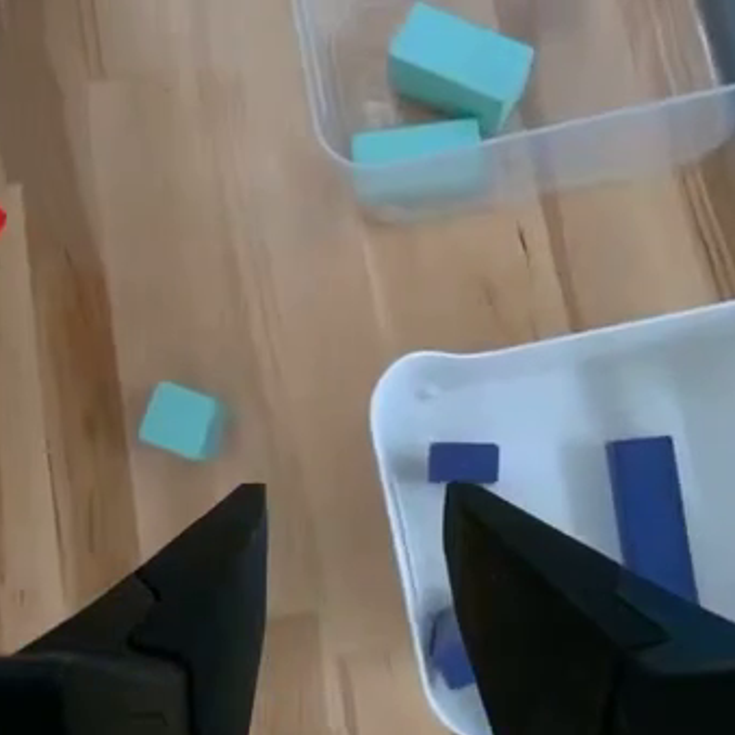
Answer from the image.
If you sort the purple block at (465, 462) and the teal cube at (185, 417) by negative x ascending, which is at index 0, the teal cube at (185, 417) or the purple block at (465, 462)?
The purple block
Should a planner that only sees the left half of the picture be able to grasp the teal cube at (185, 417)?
Yes
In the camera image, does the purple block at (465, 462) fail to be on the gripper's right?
No
